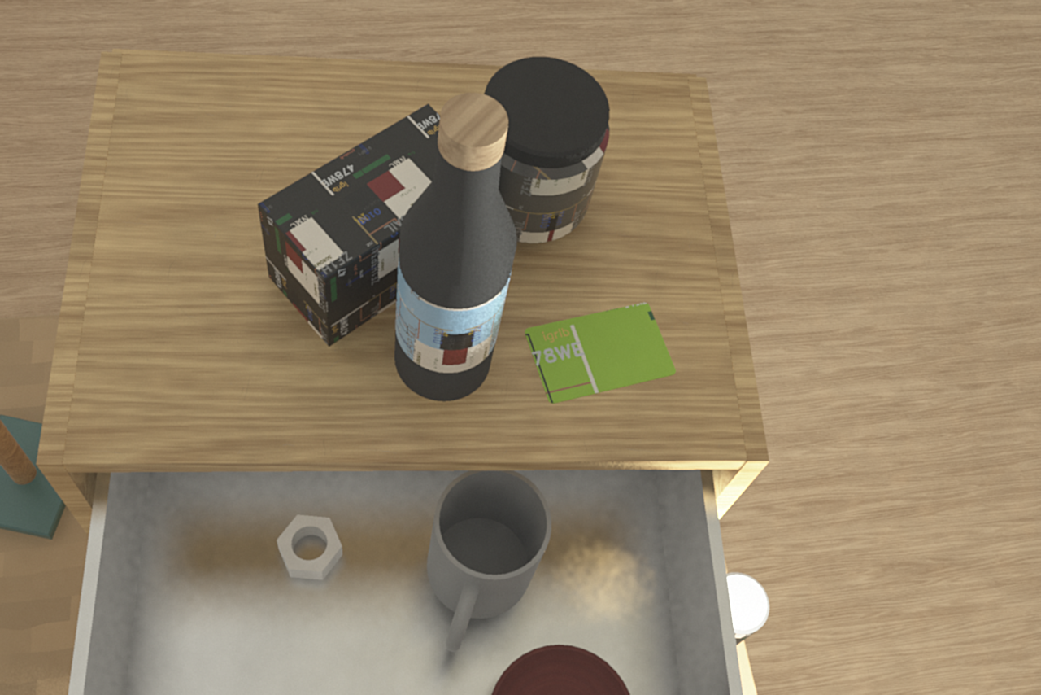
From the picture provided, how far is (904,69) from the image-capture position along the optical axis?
2.927 metres

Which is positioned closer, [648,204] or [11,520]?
[648,204]

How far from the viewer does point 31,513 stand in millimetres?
1227

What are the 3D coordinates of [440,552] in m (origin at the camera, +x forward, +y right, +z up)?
(0.692, -0.050, -0.128)

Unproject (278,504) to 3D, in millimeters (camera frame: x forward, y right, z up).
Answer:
(786, -172, -112)

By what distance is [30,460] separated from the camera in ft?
4.115

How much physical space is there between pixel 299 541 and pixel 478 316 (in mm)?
278

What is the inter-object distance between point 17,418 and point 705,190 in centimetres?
89.3

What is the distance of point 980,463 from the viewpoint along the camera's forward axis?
94.85 inches

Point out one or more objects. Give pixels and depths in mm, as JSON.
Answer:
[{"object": "mug", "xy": [487, 543], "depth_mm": 787}, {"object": "bottle", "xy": [455, 257], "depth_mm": 538}]

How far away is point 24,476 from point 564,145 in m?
0.854

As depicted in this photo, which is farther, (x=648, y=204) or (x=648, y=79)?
(x=648, y=79)

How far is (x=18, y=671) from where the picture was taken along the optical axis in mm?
1164

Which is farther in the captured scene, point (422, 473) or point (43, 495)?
point (43, 495)

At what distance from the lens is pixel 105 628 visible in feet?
2.163

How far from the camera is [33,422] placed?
1.275 meters

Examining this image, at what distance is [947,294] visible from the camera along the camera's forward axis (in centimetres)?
260.7

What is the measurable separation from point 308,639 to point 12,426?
0.694 meters
